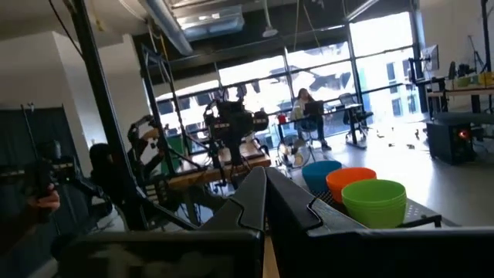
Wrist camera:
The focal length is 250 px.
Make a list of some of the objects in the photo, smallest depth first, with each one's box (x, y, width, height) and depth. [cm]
1. green plastic bowl: [347, 204, 59, 25]; 46.2 cm
2. green plastic bowl: [342, 179, 65, 29]; 55.9 cm
3. orange plastic bowl: [326, 168, 51, 35]; 66.9 cm
4. blue plastic bowl: [302, 161, 40, 31]; 70.6 cm
5. wooden table: [168, 141, 103, 48]; 220.6 cm
6. black computer case: [427, 120, 48, 44]; 309.3 cm
7. wooden table: [427, 85, 67, 33]; 360.1 cm
8. computer monitor: [421, 45, 19, 27]; 395.7 cm
9. computer monitor: [304, 101, 20, 15]; 473.0 cm
10. office chair: [295, 120, 22, 45]; 483.4 cm
11. wooden table: [277, 103, 90, 46]; 487.7 cm
12. office chair: [339, 93, 35, 45]; 488.7 cm

